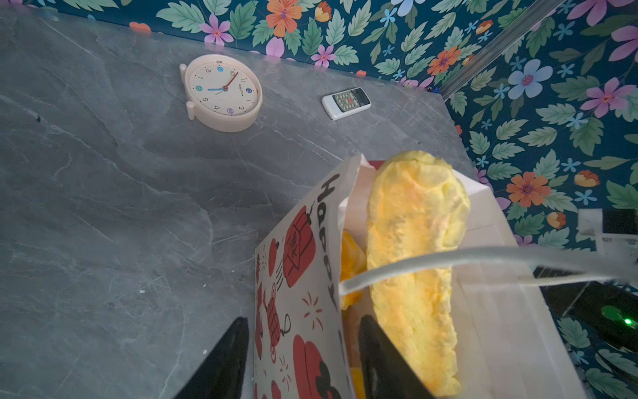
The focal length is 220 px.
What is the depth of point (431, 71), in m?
0.67
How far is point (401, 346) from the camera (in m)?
0.17
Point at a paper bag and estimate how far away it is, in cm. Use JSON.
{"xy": [300, 270], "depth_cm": 15.7}
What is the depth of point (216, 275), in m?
0.31
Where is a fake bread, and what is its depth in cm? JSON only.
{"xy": [419, 201], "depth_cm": 12.0}
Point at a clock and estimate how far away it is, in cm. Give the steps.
Position in the image: (222, 86)
Edges: (216, 54), (229, 132)
Size in the image = √((229 - 216)² + (132 - 54)²) = 79 px
Real size ≈ 13.2 cm
Depth = focal length × real size / size in the image = 220 × 13.2 / 79 = 36.8 cm
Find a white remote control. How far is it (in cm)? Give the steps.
Position in the image: (346, 103)
Edges: (342, 91), (350, 114)
Size in the image = √((350 - 342)² + (114 - 91)²) = 24 px
Real size ≈ 5.6 cm
Depth = focal length × real size / size in the image = 220 × 5.6 / 24 = 51.3 cm
